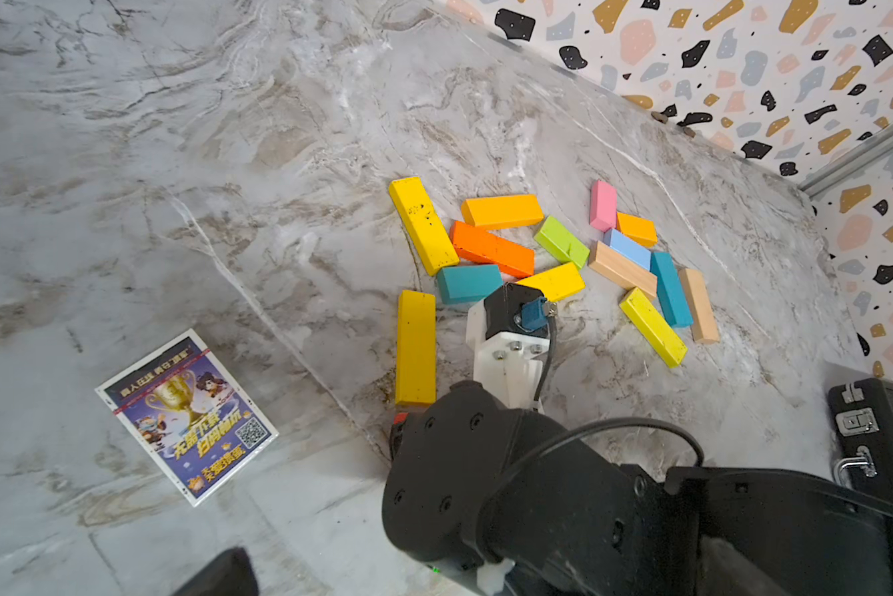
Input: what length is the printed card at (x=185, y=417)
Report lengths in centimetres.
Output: ~8.6 cm
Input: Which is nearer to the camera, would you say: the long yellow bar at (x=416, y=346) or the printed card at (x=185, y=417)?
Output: the printed card
